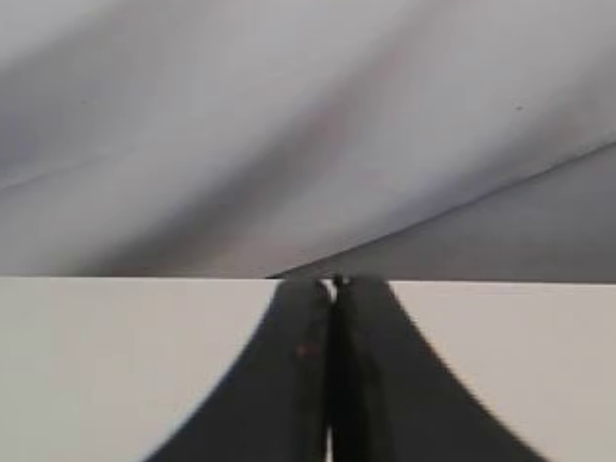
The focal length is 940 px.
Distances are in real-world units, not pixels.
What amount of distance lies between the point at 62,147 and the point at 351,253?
298 mm

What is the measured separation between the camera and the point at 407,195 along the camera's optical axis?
0.922 m

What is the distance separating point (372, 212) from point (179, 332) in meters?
0.328

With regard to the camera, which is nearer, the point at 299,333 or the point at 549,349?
the point at 299,333

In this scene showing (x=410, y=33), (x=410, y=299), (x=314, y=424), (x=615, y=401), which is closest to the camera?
(x=314, y=424)

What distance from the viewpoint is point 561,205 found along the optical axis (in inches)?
37.31

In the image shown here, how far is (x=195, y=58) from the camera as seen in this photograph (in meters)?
0.831

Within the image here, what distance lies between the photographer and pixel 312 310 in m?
0.106

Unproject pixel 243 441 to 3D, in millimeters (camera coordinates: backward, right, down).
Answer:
(-80, -5, 17)

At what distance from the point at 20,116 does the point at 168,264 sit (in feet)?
0.651

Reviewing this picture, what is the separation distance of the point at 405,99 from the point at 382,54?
0.050m

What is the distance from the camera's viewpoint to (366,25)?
83.7 cm

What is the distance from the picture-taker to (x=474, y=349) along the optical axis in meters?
0.624

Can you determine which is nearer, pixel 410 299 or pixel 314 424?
pixel 314 424

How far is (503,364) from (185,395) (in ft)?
0.647

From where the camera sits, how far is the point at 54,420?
0.554m

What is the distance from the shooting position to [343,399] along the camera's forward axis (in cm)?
10.2

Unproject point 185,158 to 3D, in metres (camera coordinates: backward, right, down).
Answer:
(-0.868, -0.112, -0.066)

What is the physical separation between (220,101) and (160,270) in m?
0.181

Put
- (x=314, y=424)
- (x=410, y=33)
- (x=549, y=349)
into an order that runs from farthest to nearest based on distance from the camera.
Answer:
(x=410, y=33) → (x=549, y=349) → (x=314, y=424)

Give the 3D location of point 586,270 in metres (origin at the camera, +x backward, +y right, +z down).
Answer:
(-0.985, 0.287, 0.040)

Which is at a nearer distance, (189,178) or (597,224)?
(189,178)

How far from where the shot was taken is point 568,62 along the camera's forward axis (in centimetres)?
87.8
